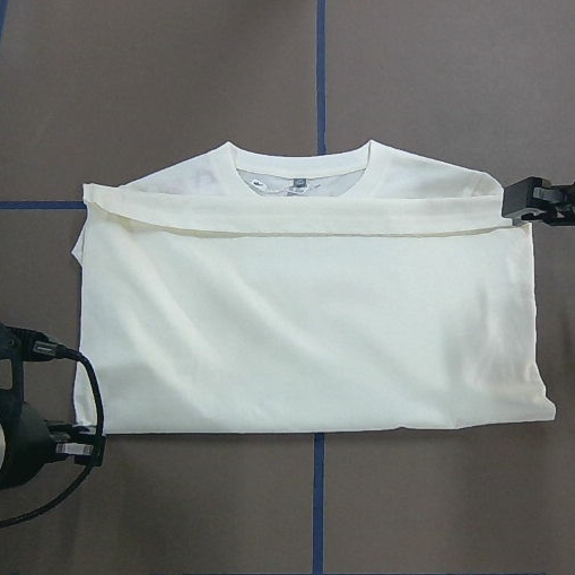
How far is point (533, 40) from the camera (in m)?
0.98
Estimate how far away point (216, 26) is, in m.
0.98
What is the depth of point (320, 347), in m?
0.82
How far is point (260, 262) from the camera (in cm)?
86.4
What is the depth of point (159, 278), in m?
0.85
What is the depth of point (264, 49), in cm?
97.6
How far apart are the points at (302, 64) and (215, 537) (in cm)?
56.4
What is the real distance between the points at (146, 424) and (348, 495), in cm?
21.5
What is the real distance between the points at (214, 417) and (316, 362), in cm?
11.8
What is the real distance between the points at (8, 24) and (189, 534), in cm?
66.4
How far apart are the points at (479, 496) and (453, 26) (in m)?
0.57
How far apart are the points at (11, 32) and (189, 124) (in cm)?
26.3
